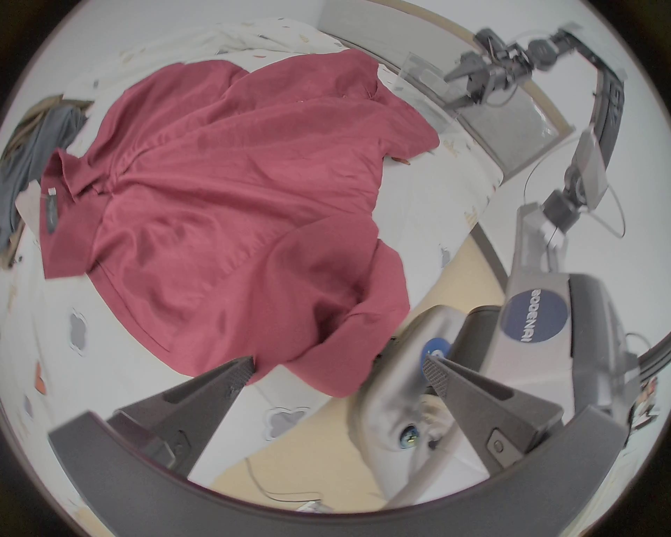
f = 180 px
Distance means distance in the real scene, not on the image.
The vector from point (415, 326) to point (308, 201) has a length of 33.8 centimetres.
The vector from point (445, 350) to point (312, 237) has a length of 35.8 centimetres.
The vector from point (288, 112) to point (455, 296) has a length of 91.0 centimetres.
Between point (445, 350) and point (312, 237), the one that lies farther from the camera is point (445, 350).
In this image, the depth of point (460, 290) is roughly 77.9 centimetres.
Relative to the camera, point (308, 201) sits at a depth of 16.6 centimetres.
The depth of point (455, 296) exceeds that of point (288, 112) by 54.4 centimetres.
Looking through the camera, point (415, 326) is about 36.4 centimetres away.
